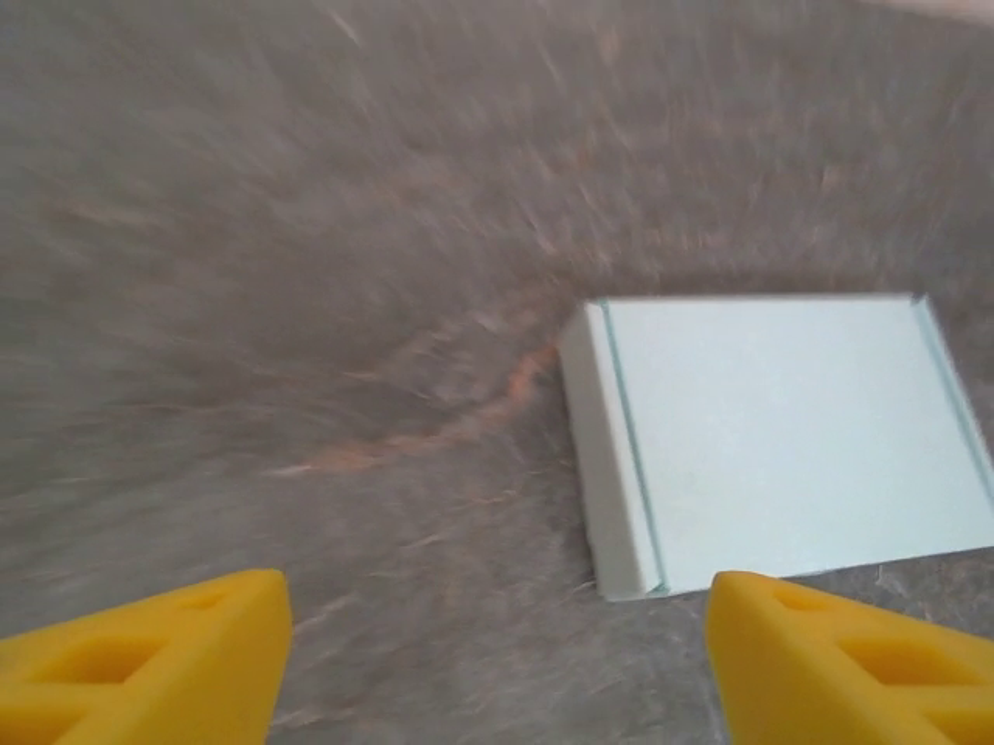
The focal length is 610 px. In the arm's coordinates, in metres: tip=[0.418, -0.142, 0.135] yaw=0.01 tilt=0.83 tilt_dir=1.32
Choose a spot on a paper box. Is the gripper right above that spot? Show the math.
Paper box: pixel (777, 443)
Going straight down, the gripper lands at: (401, 597)
Gap right in the picture: about 0.125 m
Gap up in the picture: about 0.051 m
Picture right, in the arm's axes = (cos(yaw), sin(yaw)) = (cos(0.01), sin(0.01)) = (1.000, 0.010)
Picture up, in the arm's axes = (-sin(yaw), cos(yaw)) = (-0.010, 1.000)
Move = gap right * picture right + gap up * picture up = 0.125 * (1.000, 0.010) + 0.051 * (-0.010, 1.000) = (0.124, 0.052) m
New position = tip + move = (0.418, -0.142) + (0.124, 0.052) = (0.542, -0.090) m
Length of the move = sqrt(0.124^2 + 0.052^2) = 0.134 m
Lined up (within 0.02 m)? 0.134 >= 0.02, so no
